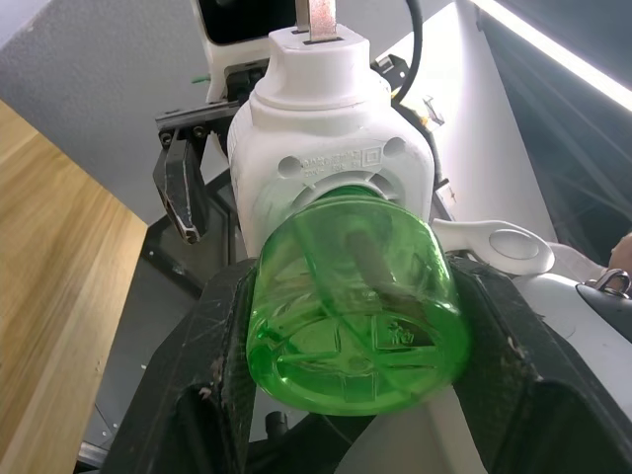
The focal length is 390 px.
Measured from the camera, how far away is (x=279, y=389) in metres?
0.07

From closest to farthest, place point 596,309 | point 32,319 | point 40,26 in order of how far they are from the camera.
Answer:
point 596,309 < point 32,319 < point 40,26

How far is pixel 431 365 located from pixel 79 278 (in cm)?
40.4

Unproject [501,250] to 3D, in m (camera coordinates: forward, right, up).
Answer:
(0.285, 0.136, -0.010)

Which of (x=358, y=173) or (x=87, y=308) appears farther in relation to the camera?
(x=87, y=308)

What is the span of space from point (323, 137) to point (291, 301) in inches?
1.74

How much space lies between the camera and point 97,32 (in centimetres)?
58.1

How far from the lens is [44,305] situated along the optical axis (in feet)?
1.11

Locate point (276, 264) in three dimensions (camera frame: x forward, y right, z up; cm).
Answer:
(8.1, -0.8, -0.6)

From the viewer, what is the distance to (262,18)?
157mm

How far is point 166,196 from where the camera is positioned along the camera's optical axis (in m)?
0.12

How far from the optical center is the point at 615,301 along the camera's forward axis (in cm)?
22.1

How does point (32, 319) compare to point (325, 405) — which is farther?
point (32, 319)

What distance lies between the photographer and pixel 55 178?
447 millimetres

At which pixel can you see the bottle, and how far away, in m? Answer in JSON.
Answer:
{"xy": [355, 305], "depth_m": 0.068}

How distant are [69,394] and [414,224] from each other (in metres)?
0.35

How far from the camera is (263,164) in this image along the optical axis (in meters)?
0.10

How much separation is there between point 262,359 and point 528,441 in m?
0.05
